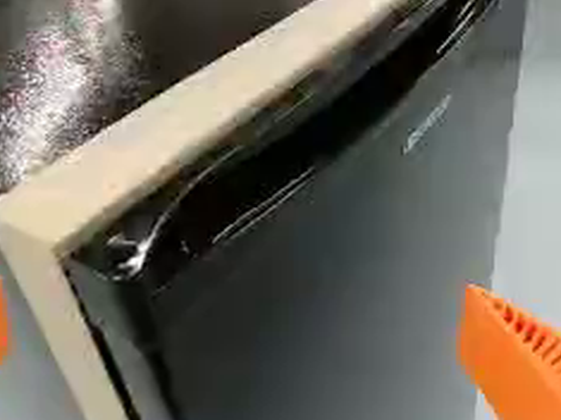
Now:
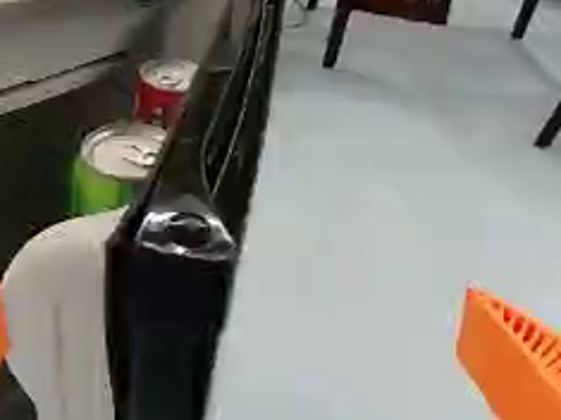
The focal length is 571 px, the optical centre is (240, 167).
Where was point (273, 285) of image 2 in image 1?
hidden
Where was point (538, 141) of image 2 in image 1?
out of view
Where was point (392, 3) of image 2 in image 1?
out of view
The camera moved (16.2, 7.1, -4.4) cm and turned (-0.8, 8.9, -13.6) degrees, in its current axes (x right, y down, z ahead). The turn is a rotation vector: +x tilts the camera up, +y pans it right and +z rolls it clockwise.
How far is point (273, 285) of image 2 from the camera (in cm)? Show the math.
Match in image 1: hidden, so can't triangulate
Estimated depth: about 127.8 cm
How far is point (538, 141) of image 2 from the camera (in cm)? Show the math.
Match in image 1: out of view, so can't triangulate
Estimated depth: about 205.5 cm
